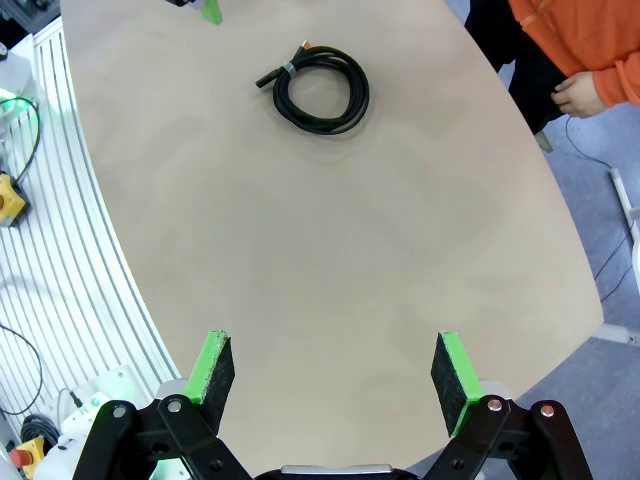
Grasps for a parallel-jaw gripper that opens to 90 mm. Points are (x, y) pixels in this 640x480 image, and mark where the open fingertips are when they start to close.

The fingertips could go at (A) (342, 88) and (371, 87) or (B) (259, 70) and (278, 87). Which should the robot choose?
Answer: A

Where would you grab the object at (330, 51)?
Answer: [[324, 79], [348, 50]]

